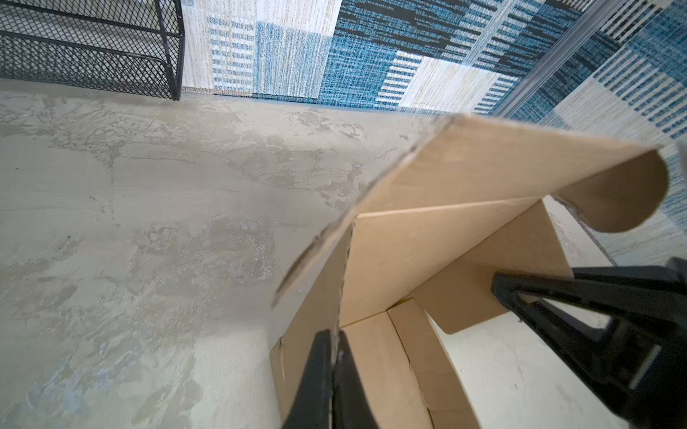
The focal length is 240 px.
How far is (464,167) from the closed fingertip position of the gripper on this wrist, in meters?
0.078

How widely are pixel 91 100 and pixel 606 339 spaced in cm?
56.5

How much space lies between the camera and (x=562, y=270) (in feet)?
0.484

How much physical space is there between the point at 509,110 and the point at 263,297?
0.800 m

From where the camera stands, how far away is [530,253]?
15.7 cm

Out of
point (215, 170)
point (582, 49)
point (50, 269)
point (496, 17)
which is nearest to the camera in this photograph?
point (50, 269)

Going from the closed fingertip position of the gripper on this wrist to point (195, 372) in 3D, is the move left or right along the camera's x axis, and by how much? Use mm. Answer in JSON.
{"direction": "left", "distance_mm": 118}

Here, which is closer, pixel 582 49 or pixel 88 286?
pixel 88 286

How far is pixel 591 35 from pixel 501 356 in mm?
687

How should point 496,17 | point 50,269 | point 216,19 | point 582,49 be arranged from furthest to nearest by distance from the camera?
point 582,49 → point 496,17 → point 216,19 → point 50,269

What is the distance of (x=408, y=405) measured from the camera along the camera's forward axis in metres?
0.235

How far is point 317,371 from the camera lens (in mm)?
71

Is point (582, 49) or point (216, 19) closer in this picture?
point (216, 19)

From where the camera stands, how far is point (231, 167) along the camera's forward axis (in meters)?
0.338

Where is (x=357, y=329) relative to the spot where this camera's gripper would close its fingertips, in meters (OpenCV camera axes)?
(0.031, 0.071, 0.161)

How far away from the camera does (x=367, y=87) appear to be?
20.52 inches

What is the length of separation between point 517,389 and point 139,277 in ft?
1.467

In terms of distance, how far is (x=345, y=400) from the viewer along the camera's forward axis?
61mm

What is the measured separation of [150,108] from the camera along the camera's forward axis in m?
0.349

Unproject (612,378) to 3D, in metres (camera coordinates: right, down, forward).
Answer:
(0.153, 0.087, 0.131)

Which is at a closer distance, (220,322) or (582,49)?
(220,322)

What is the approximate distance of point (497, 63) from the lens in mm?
575

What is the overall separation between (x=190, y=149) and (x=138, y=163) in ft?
0.202

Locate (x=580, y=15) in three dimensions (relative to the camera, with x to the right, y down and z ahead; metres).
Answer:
(0.557, -0.396, 0.531)

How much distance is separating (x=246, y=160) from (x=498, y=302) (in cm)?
32.9

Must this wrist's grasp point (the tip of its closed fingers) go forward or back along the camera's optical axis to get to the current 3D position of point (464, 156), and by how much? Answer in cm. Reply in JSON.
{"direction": "back", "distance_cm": 2.8}

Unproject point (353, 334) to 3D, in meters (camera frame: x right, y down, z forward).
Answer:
(0.025, 0.124, 0.252)
